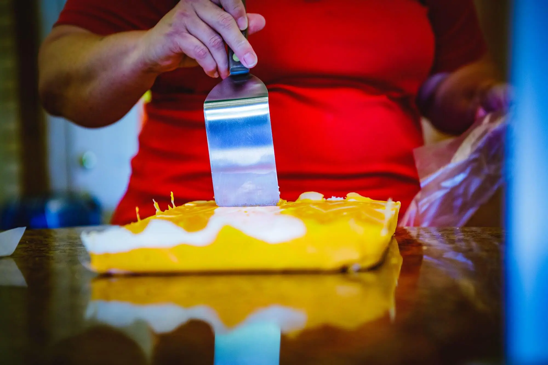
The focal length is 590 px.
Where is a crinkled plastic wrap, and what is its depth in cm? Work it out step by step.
Location: (458, 175)
Edges: (416, 225), (505, 115)
Size in the image = √((505 − 416)² + (225 − 115)²) = 141 px
Actual size ≈ 18.3 cm
Depth = focal length × actual size ÷ size in the image = 590 × 18.3 ÷ 141 = 76.6 cm
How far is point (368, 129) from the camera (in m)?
0.749
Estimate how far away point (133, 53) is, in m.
0.643
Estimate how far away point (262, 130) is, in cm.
58.1
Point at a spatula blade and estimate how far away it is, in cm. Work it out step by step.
Location: (241, 143)
Edges: (233, 75), (247, 206)
Size in the image = √((247 − 233)² + (206 − 75)²) = 132 px
Actual size ≈ 13.0 cm
Depth = focal length × actual size ÷ size in the image = 590 × 13.0 ÷ 132 = 58.1 cm
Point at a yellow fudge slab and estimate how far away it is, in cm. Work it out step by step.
Location: (250, 236)
Edges: (86, 247), (395, 227)
Size in the image = √((395 − 86)² + (247 − 227)²) = 310 px
Actual size ≈ 26.0 cm
Depth = focal length × actual size ÷ size in the image = 590 × 26.0 ÷ 310 = 49.5 cm
